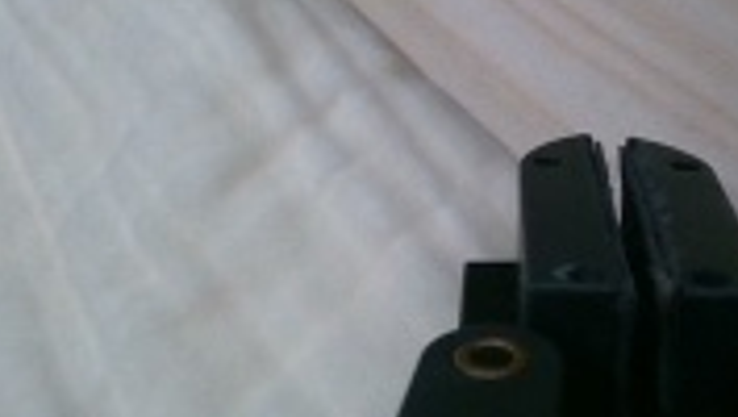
How far does the cloth seen at <10, 231> lie from the point of view of this shot (cm)? 13.7 centimetres
Work out how far the spot at pixel <239, 35> is from the camera's viewpoint. Report lengths in cm. 14.2 centimetres
How much is the distance from the cloth seen at <10, 231> to the spot at pixel <52, 31> (cm)? 3.5 centimetres
Say which is more distant from the camera: the spot at pixel <277, 293> or the spot at pixel <52, 31>. The spot at pixel <52, 31>
Are the camera and the spot at pixel <406, 164> separated by more than 8 centimetres? Return a boolean. True
Estimate the camera's range to the spot at pixel <131, 218>. Report lengths in cm. 13.3 centimetres
Does the spot at pixel <719, 52> sit beyond the 9.2 centimetres mark from the camera? Return a boolean. True
